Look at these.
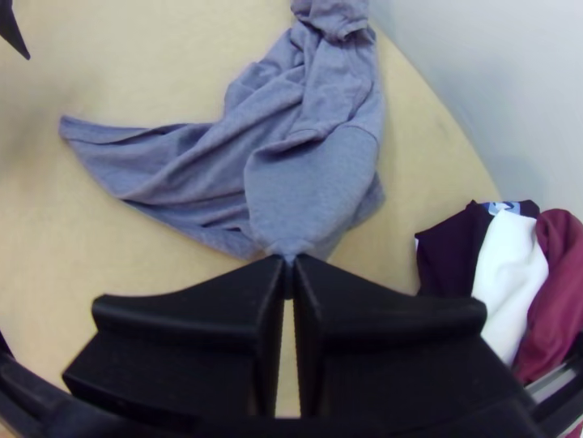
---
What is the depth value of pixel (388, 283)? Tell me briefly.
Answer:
I'd say 305 millimetres.
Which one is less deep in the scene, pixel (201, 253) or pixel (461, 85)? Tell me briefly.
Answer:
pixel (201, 253)
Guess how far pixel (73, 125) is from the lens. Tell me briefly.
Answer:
The depth is 218 millimetres.
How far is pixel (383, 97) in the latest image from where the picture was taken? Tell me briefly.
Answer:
Approximately 339 millimetres.
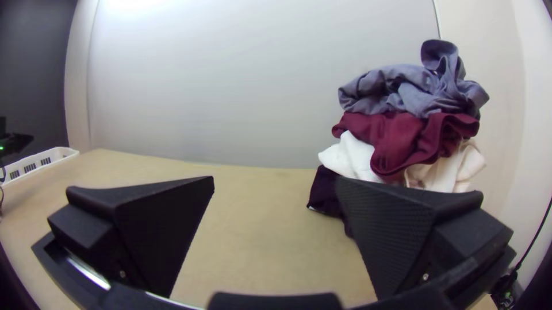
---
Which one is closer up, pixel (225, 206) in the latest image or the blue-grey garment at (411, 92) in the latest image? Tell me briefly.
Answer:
The nearer one is the blue-grey garment at (411, 92) in the latest image.
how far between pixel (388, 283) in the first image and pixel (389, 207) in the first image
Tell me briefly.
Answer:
Somewhere around 90 millimetres.
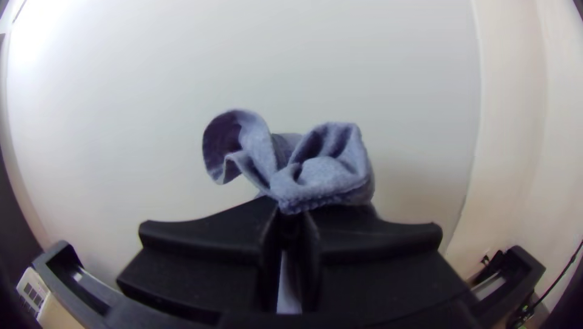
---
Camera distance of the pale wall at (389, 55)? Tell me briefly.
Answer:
That's 318 millimetres.
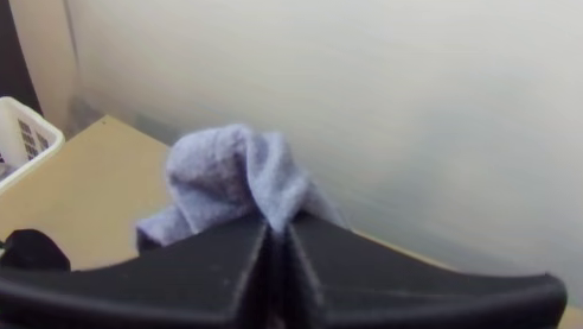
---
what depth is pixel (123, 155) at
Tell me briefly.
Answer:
Depth: 802 millimetres.
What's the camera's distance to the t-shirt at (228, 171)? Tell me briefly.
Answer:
I'd estimate 100 millimetres.
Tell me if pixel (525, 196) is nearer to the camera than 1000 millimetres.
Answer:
yes
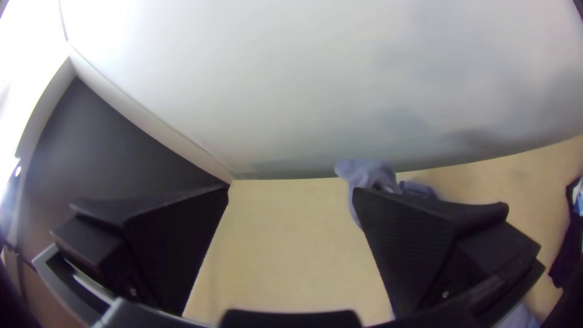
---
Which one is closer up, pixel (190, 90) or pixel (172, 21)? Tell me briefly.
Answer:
Pretty sure it's pixel (172, 21).
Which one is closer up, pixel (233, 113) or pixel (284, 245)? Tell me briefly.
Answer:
Pixel (284, 245), by the look of it.
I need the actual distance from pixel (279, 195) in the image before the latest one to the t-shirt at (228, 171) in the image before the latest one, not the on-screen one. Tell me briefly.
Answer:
roughly 15 millimetres
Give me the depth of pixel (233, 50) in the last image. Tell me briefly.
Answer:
Roughly 411 millimetres from the viewpoint.
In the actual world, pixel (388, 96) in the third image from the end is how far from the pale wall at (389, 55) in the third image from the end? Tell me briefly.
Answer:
Approximately 73 millimetres.
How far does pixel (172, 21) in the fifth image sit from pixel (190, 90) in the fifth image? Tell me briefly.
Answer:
Around 278 millimetres, point to point.
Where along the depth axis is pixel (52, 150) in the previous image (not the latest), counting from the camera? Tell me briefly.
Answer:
It's about 783 millimetres away.
